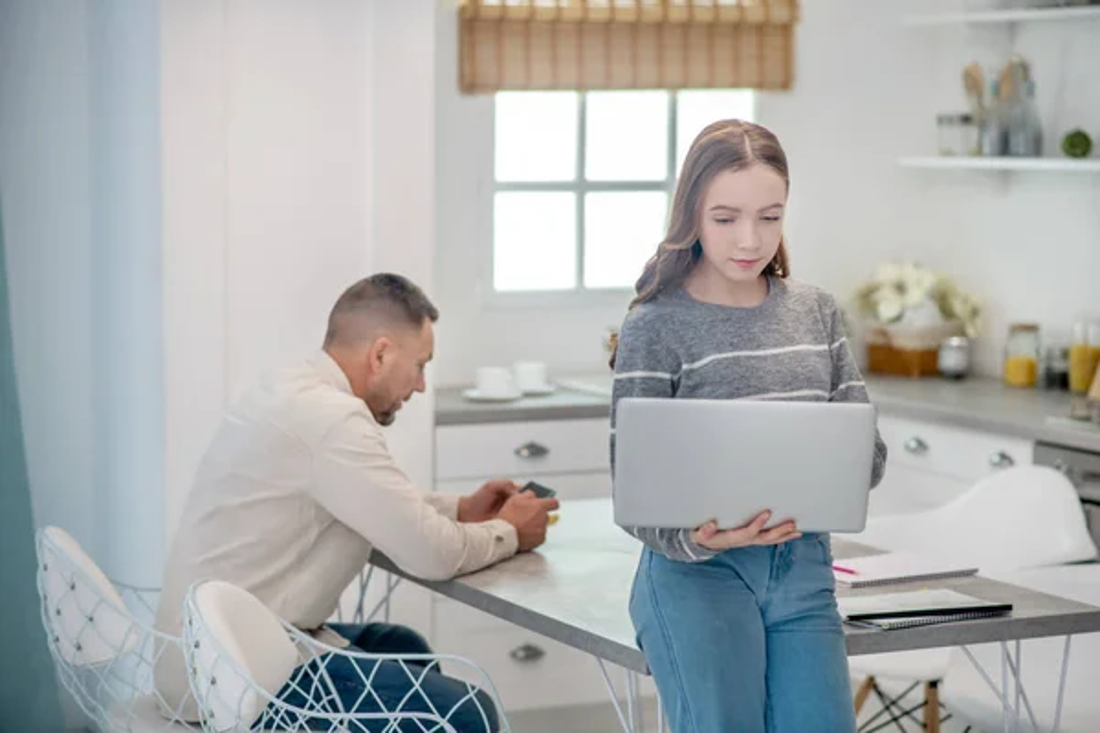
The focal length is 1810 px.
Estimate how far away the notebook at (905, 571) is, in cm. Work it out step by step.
Opposite edges: (835, 581), (976, 567)
Real size ≈ 23.9 cm
Apparent size = √((976 − 835)² + (581 − 567)²) = 142 px
Depth = focal length × real size / apparent size = 1810 × 23.9 / 142 = 304.6 cm
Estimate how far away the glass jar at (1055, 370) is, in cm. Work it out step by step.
Opposite edges: (1055, 344), (1055, 389)
Real size ≈ 12.6 cm
Apparent size = 389 − 344 = 45 px
Depth = focal length × real size / apparent size = 1810 × 12.6 / 45 = 506.8 cm
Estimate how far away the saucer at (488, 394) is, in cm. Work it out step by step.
Opposite edges: (462, 394), (522, 396)
Real size ≈ 16.2 cm
Apparent size = √((522 − 462)² + (396 − 394)²) = 60 px
Depth = focal length × real size / apparent size = 1810 × 16.2 / 60 = 488.7 cm
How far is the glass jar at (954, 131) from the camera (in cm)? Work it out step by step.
Opposite edges: (956, 112), (956, 156)
Real size ≈ 12.8 cm
Apparent size = 156 − 112 = 44 px
Depth = focal length × real size / apparent size = 1810 × 12.8 / 44 = 526.5 cm
